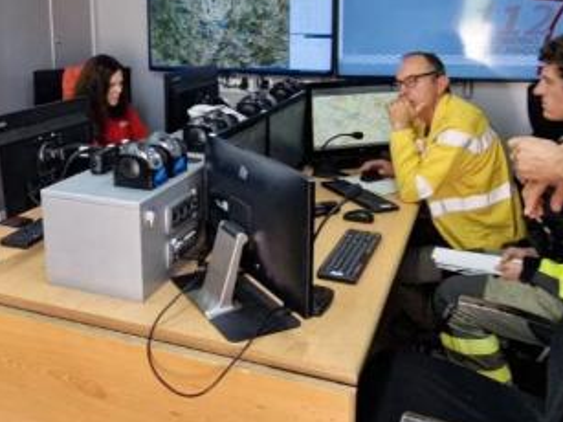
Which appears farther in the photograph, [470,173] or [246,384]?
[470,173]

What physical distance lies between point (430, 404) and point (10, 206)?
1361 millimetres

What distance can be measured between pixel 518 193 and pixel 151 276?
68.6 inches

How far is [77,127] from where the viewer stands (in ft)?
7.03

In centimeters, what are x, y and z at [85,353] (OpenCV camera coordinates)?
(-50, 35, 154)

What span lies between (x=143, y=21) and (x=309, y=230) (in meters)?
3.64

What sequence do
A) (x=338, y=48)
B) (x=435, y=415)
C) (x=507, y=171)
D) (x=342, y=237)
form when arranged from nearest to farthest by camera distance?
1. (x=435, y=415)
2. (x=342, y=237)
3. (x=507, y=171)
4. (x=338, y=48)

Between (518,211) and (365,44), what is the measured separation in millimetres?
1833

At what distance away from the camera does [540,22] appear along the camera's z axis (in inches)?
146

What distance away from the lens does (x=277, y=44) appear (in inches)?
164

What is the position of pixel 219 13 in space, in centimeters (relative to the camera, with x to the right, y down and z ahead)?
(-46, -143, 423)

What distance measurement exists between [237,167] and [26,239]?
854 mm

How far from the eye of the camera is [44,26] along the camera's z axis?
4030 mm

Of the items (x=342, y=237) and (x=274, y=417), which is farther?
(x=342, y=237)

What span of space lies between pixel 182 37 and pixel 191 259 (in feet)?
9.67

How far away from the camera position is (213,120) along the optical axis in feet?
7.01

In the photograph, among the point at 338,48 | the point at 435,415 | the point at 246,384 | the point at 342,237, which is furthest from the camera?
the point at 338,48

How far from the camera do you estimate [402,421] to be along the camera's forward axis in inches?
63.0

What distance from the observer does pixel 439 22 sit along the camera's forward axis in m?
3.84

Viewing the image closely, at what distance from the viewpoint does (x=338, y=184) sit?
9.01 ft

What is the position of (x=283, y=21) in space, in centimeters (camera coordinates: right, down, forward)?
(0, -132, 411)

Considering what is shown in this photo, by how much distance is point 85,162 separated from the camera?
87.2 inches

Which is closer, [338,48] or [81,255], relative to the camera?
[81,255]
